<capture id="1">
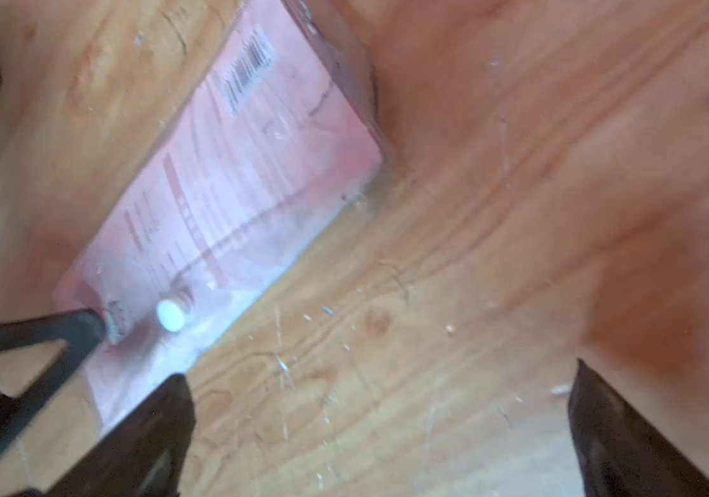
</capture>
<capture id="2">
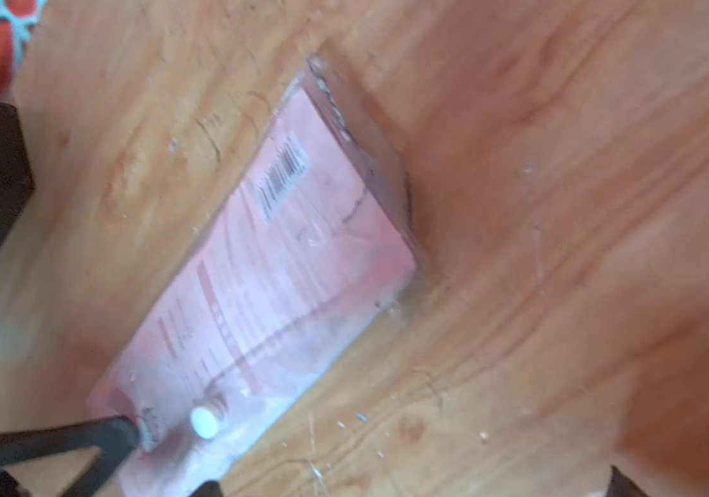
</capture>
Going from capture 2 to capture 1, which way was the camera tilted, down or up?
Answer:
Down.
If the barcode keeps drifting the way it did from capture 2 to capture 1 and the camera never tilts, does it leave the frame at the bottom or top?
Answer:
Top.
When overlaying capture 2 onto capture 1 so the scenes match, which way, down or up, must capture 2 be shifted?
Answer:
Up.
